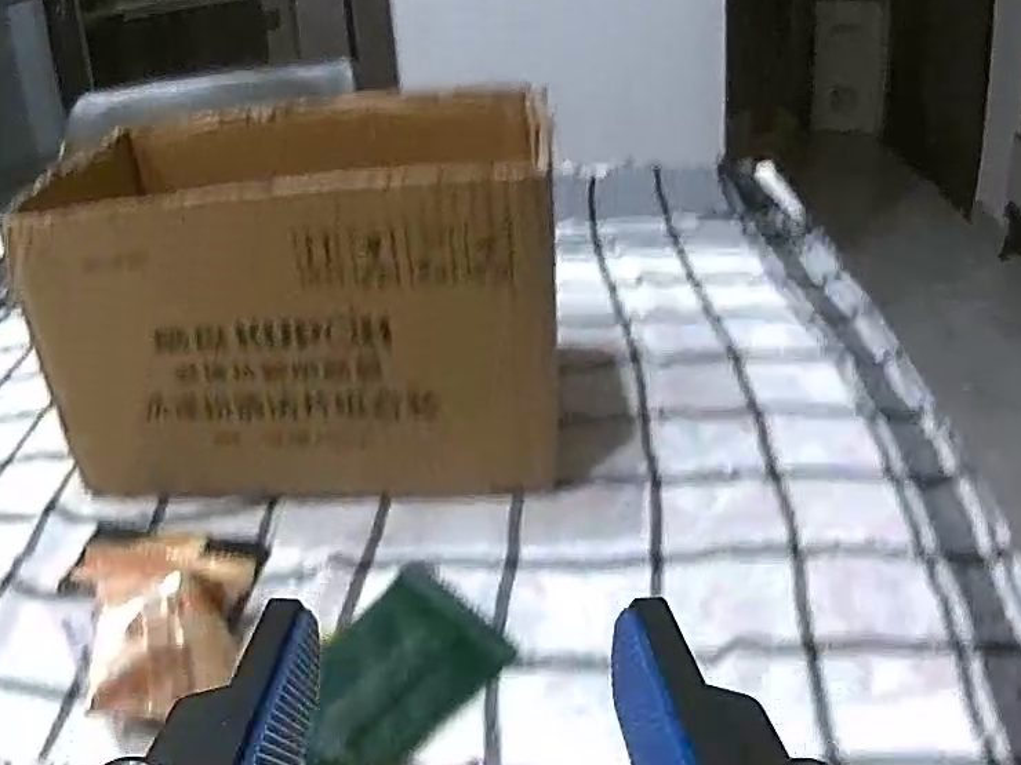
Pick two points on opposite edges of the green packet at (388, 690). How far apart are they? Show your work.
True size ≈ 4.7 cm
Edge pixels: (335, 637), (431, 732)
Apparent size = √((431 - 335)² + (732 - 637)²) = 135 px
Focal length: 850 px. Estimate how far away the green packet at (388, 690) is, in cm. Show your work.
Distance from the camera = focal length × true size / apparent size = 850 × 4.7 / 135 = 29.6 cm
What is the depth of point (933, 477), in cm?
35.7
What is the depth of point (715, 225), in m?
0.63
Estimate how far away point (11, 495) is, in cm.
40.7
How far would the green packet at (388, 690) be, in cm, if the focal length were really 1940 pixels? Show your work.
Distance from the camera = focal length × true size / apparent size = 1940 × 4.7 / 135 = 67.5 cm
